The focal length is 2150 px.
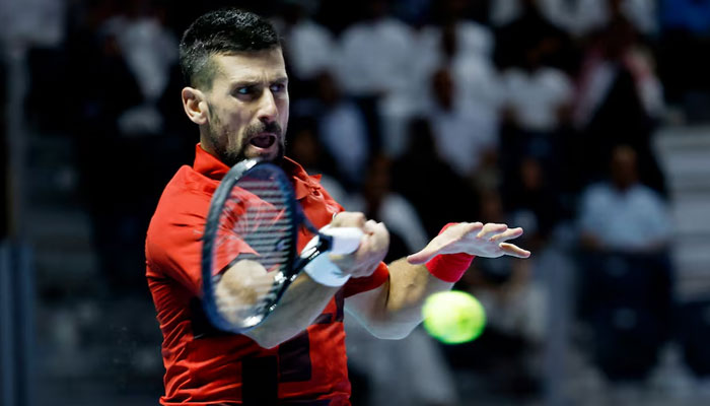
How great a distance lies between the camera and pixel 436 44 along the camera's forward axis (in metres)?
18.8

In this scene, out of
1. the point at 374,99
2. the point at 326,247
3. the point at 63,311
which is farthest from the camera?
the point at 374,99

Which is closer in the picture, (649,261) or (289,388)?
(289,388)

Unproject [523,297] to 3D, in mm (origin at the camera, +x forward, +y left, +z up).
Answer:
(14469, -1136, -638)

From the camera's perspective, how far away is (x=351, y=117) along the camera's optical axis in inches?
680

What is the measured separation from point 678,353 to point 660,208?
2622mm

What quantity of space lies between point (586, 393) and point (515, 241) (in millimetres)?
1253

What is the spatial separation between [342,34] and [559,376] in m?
5.68

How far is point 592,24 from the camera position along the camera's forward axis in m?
20.7

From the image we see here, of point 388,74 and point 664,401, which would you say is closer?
point 664,401

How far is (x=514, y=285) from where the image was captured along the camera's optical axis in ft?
47.4

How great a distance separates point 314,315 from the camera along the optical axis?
536 cm

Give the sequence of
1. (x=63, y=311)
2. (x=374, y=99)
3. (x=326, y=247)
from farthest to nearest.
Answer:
(x=374, y=99) → (x=63, y=311) → (x=326, y=247)

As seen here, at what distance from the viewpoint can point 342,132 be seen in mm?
17141

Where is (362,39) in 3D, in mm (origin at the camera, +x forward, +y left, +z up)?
(18750, -66, 1428)

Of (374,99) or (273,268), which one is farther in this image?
(374,99)

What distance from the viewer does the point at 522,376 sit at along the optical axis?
48.0 feet

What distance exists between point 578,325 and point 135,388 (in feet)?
12.1

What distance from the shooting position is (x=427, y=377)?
1416 centimetres

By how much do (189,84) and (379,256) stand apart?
1221 mm

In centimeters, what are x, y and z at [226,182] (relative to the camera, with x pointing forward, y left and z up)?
(504, 30, 5)

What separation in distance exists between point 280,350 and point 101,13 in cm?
1176

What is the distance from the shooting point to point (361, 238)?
5.20 m
